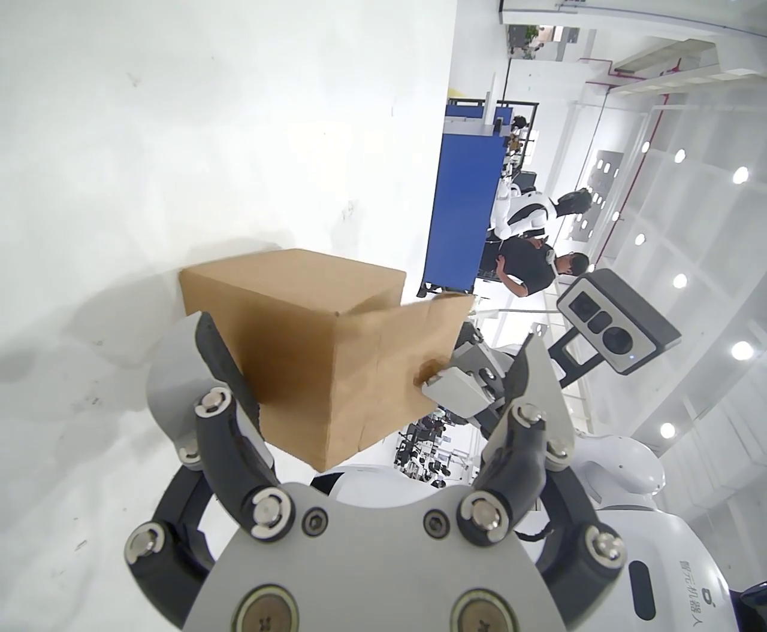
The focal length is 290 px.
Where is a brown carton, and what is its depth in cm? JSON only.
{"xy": [337, 361], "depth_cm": 10.3}
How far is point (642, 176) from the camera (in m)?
5.675
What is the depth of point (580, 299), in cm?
19.3
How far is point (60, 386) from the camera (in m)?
0.090
